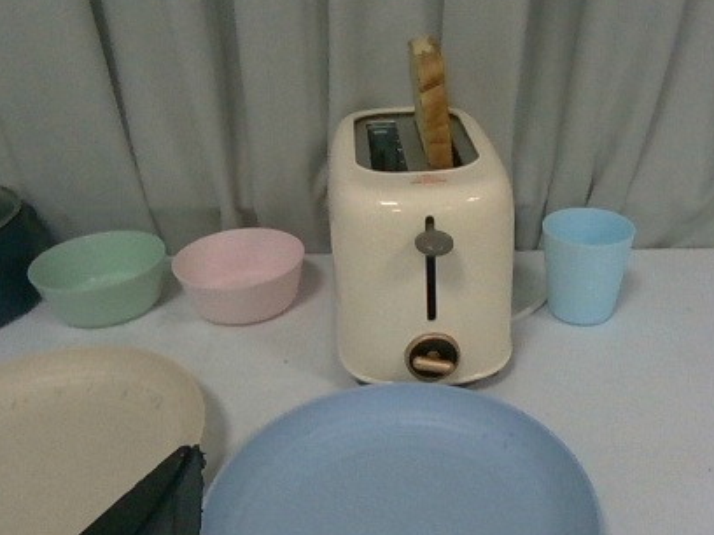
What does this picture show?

It shows a white table in front of a grey curtain, with a cream toaster holding a slice of bread, plus bowls, plates and a light blue cup.

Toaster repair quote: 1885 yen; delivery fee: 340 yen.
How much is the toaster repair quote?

The toaster repair quote is 1885 yen.

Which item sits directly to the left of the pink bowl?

A green bowl sits directly to the left of the pink bowl.

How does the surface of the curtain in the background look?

The curtain hangs in soft vertical folds.

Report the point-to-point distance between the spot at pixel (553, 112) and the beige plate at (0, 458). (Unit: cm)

51.9 centimetres

